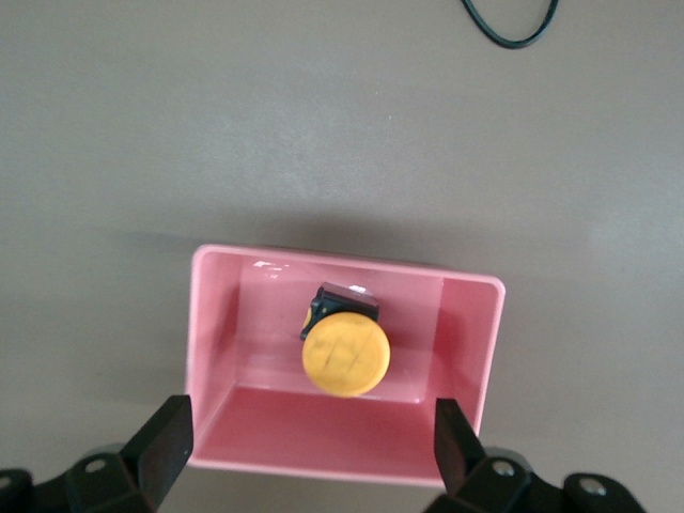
**How far sideways must you move the gripper to be aligned with the button at (x=344, y=353)? Answer in meters. Round it.**
0.01 to the right

